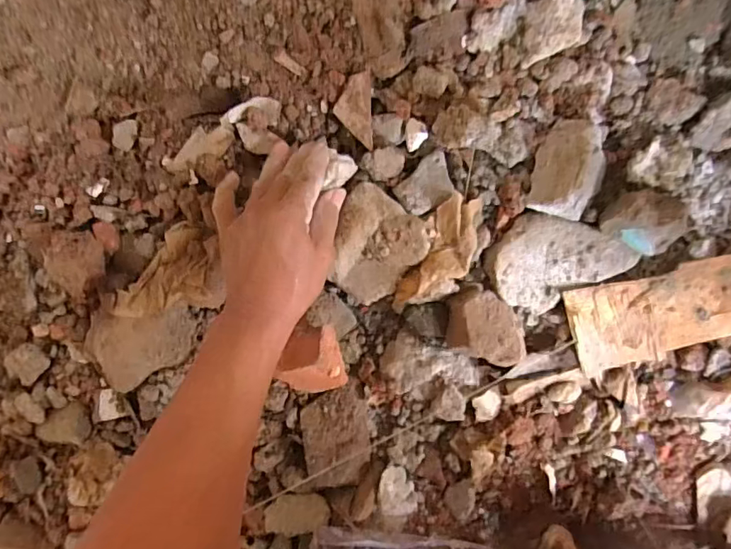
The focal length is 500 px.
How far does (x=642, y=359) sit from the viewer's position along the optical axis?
0.40 meters

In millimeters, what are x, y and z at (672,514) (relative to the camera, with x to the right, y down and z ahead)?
(245, 192, 404)

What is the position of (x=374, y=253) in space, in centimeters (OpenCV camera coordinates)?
(0.7, -1.7, 40.3)

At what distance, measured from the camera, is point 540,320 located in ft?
1.40

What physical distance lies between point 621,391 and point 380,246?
0.22m

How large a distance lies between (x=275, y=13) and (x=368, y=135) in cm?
12.2

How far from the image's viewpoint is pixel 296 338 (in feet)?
1.35

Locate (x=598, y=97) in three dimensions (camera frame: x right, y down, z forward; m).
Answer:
(0.184, -0.140, 0.399)

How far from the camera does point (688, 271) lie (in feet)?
1.29

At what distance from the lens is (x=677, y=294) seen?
0.40 meters

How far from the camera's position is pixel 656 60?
1.284ft

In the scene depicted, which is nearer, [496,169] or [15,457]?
[496,169]

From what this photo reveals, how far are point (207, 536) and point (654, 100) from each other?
0.43 m

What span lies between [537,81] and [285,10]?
209mm

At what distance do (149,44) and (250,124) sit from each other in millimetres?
116

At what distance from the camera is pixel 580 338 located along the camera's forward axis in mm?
405

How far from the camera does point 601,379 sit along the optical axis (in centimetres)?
40.7

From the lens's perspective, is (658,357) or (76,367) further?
(76,367)

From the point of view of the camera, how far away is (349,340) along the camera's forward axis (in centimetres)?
44.5

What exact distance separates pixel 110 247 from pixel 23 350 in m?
0.12
